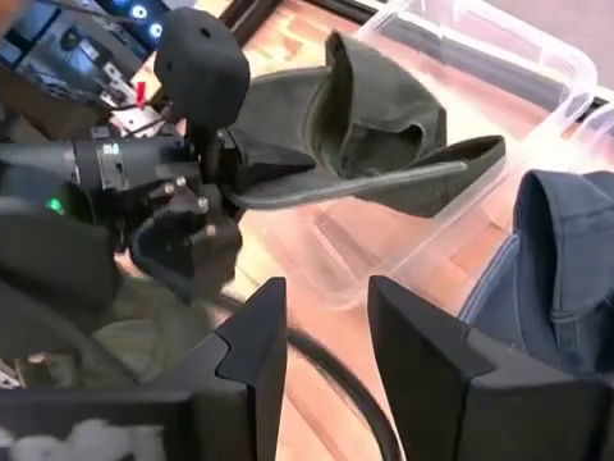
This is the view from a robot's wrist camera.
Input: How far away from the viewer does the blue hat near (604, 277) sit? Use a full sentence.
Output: The blue hat near (604, 277) lies at roughly 25.0 cm from the camera.
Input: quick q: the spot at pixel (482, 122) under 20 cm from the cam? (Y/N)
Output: N
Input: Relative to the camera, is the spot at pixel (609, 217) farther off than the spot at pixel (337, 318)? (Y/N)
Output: N
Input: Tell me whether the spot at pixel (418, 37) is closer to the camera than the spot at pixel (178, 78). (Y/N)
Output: N
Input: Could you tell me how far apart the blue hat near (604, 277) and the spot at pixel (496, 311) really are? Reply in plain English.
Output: Straight-line distance, the blue hat near (604, 277) to the spot at pixel (496, 311): 7.0 cm.
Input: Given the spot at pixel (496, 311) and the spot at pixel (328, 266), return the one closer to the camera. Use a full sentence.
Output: Between the spot at pixel (328, 266) and the spot at pixel (496, 311), the nearer to the camera turns out to be the spot at pixel (496, 311).
